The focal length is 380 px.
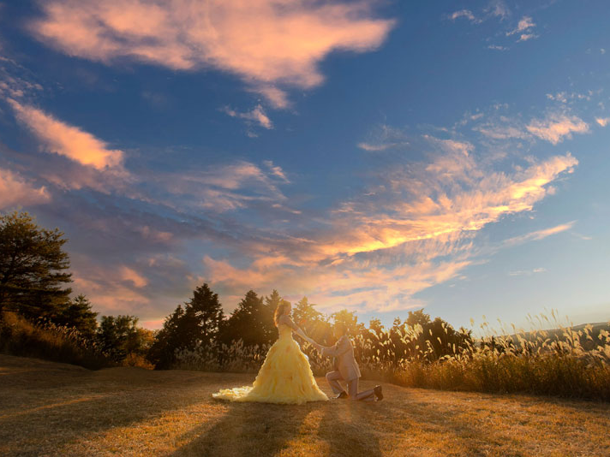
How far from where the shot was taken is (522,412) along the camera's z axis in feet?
24.3

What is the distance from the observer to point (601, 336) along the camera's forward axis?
8.90 metres

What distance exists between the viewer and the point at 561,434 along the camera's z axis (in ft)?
19.4

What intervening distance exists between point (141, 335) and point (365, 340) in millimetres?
55300

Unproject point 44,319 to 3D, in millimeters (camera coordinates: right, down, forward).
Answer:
(-19415, 6853, 28828)

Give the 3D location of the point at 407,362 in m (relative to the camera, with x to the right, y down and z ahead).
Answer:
(3.61, 4.74, 13.37)

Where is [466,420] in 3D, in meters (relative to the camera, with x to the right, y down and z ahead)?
(2.92, 3.48, 6.84)

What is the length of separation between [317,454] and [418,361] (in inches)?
382

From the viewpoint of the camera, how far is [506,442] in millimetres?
5601

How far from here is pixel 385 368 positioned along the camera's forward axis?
14290 mm

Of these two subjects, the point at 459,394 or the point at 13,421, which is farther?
the point at 459,394

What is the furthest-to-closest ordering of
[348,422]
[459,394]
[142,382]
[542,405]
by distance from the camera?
[142,382]
[459,394]
[542,405]
[348,422]

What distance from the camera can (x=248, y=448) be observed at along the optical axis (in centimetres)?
489

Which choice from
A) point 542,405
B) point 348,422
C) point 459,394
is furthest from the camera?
point 459,394

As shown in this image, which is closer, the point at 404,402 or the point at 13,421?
the point at 13,421

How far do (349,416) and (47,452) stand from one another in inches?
184

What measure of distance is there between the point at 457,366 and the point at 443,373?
0.46 meters

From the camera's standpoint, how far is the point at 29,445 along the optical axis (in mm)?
4803

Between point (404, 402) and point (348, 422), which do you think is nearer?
point (348, 422)

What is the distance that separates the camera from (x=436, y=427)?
643cm

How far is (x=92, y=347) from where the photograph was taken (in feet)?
64.4

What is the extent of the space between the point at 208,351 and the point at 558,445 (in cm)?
1602

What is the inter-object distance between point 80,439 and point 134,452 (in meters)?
1.01
